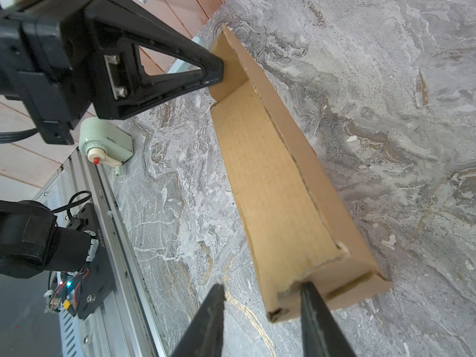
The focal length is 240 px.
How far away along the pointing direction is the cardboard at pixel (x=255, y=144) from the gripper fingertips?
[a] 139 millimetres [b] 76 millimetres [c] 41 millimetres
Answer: b
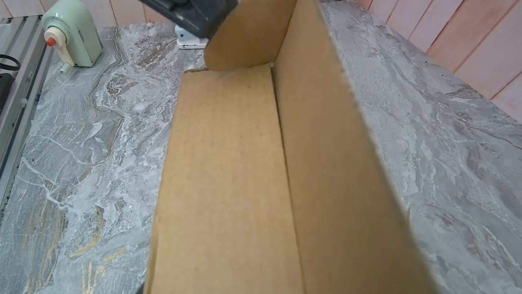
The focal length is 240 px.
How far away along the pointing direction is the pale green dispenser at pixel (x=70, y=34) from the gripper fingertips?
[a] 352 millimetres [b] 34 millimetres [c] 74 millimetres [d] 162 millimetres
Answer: a
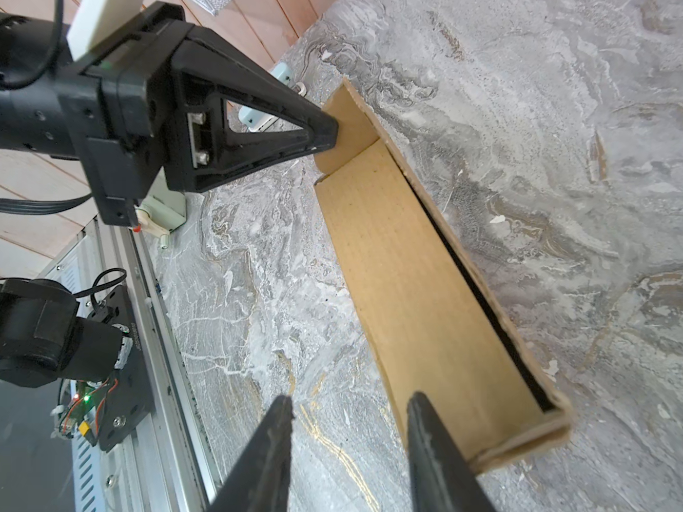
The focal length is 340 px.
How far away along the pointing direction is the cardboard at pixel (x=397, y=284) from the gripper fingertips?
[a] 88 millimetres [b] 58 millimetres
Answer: b
